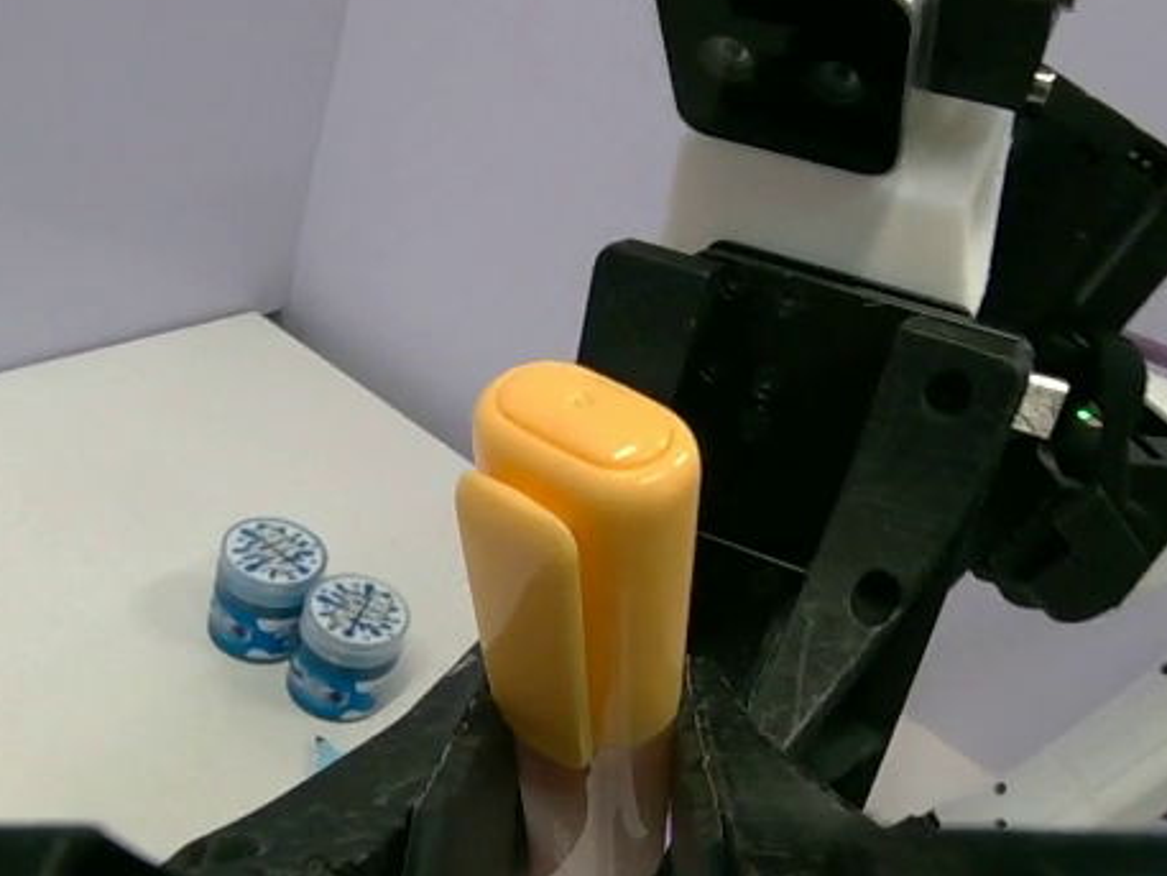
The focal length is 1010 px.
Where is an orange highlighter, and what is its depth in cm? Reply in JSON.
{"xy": [575, 506], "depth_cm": 9.4}
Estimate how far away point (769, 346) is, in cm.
17.2
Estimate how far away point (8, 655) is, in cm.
57.1
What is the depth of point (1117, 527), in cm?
26.4
